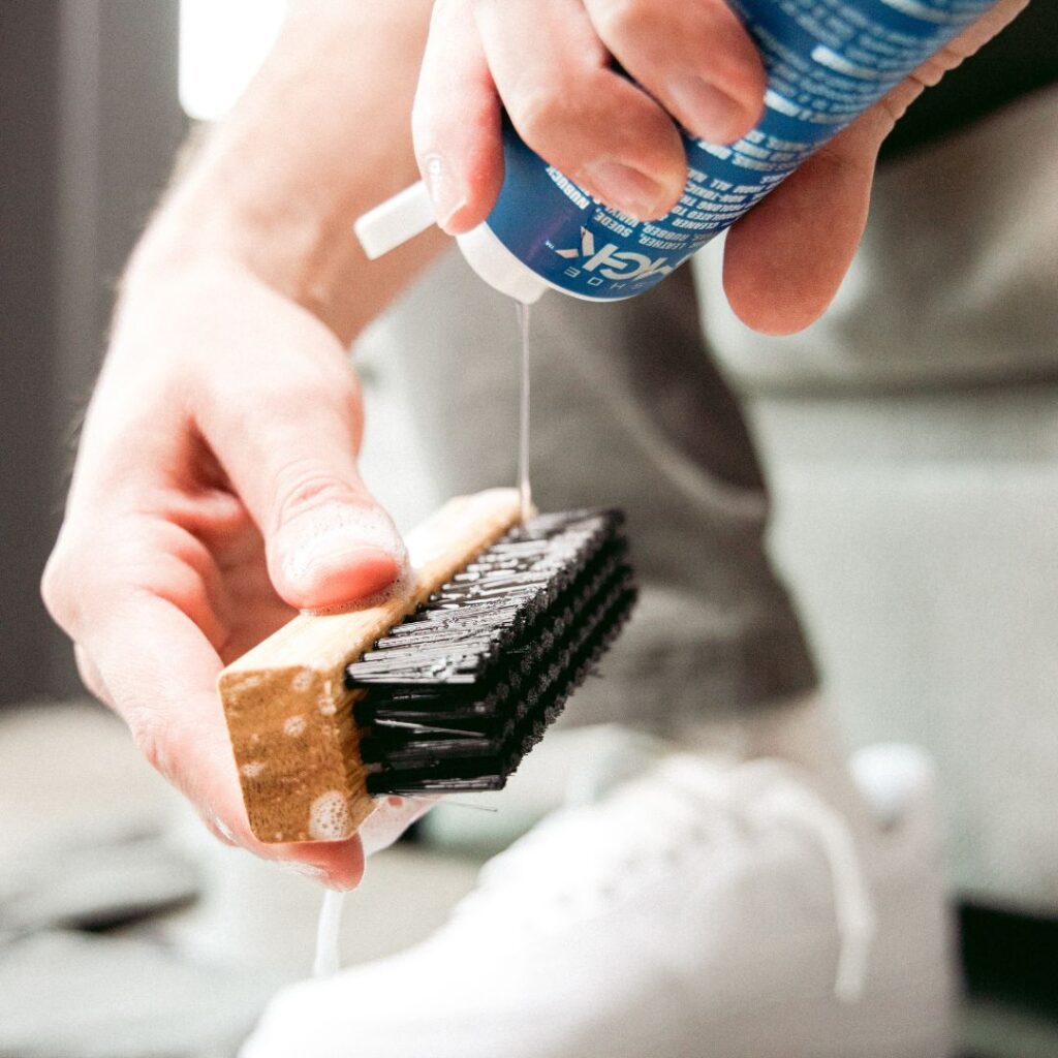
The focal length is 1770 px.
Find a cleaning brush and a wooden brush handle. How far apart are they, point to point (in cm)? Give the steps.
Cleaning brush: at (429, 666), depth ≈ 35.9 cm
Wooden brush handle: at (313, 689), depth ≈ 35.6 cm
Offset across the image ≈ 2.3 cm
Depth offset = 35.9 - 35.6 = 0.3 cm
Straight-line distance = √(offset across the image² + depth offset²) = √(2.3² + 0.3²) = 2.3 cm
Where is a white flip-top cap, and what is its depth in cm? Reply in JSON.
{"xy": [472, 244], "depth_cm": 39.6}
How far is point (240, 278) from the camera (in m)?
0.49
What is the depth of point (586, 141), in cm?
33.8
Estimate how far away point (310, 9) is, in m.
0.56
